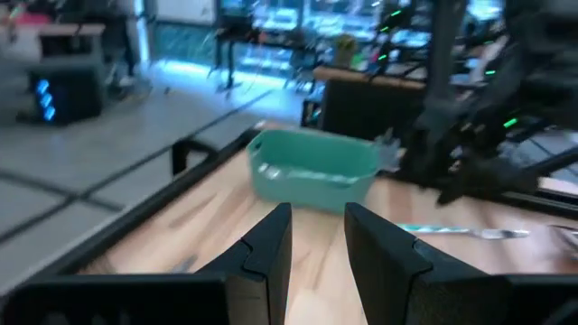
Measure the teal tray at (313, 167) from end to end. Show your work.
Physical span ≈ 18.9 cm
Edge pixels: (249, 159), (373, 180)
Span in the image = √((373 − 249)² + (180 − 159)²) = 126 px
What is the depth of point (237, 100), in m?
3.907
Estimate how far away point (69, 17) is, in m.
2.830
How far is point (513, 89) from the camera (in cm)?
32.9
